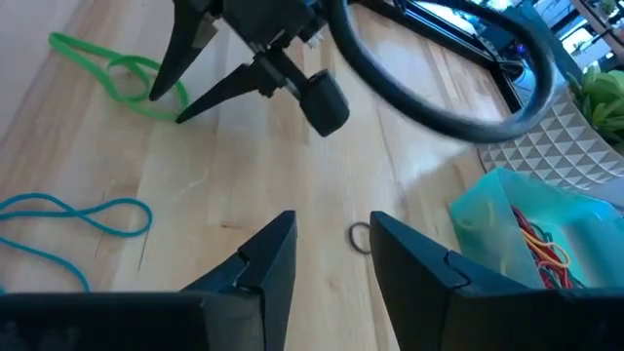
Question: From this vantage point, how far off is the green plant at x=599, y=92 in inches? Answer in a sentence.
Answer: The camera sees the green plant at x=599, y=92 at a depth of 14.1 inches.

Question: How much left-right adjustment before the fingers are lined up with the green plant at x=599, y=92 in inches? Answer in a sentence.
Answer: I need to move sideways to line up with the green plant at x=599, y=92, and the move is 12.4 inches right.

